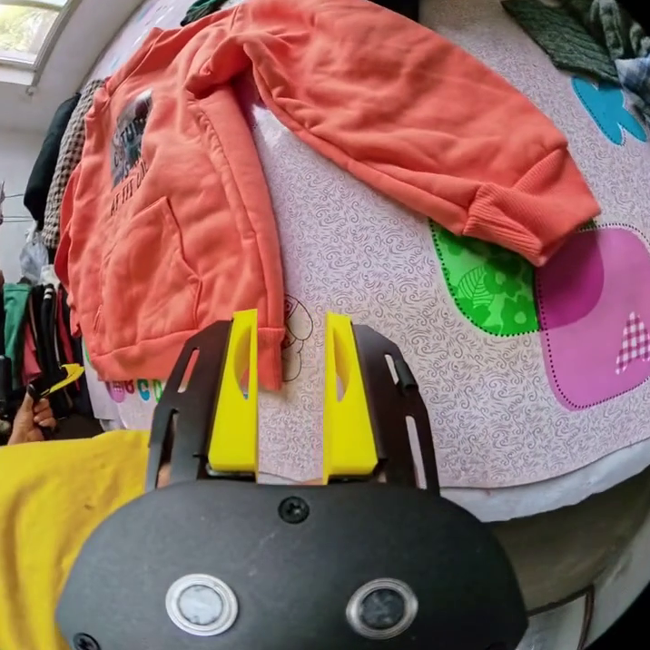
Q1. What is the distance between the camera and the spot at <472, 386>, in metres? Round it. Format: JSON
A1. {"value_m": 0.21}

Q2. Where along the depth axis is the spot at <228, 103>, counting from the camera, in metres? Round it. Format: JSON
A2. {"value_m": 0.25}

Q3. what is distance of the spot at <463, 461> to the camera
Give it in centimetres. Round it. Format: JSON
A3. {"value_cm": 21}

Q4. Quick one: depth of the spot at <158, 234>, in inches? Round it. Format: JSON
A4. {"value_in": 12}

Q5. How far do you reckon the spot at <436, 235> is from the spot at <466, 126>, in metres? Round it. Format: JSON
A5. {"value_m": 0.11}

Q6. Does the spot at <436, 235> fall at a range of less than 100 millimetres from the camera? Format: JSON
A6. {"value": false}

